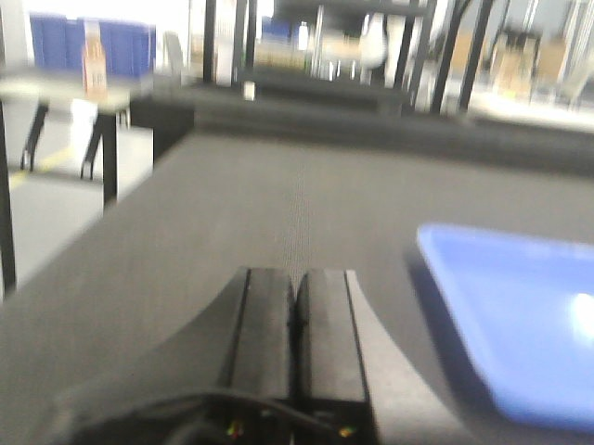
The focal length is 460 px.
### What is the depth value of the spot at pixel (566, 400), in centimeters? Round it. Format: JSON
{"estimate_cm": 29}

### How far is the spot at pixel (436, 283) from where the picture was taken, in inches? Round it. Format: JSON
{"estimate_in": 18}

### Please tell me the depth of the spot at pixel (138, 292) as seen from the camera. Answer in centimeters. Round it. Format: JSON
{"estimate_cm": 39}

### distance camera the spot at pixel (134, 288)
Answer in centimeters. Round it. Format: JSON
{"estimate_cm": 40}

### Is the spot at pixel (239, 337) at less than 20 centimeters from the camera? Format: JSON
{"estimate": true}

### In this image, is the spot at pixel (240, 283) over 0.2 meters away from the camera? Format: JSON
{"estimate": false}

